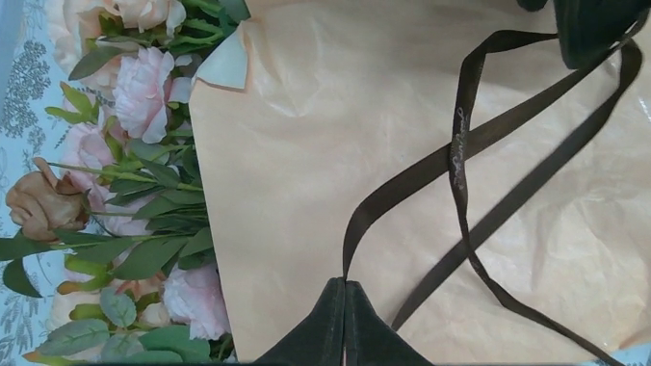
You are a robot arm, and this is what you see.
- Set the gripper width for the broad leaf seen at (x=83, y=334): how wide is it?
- I'd say 19mm.
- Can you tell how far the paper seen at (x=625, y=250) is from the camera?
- 200mm from the camera.
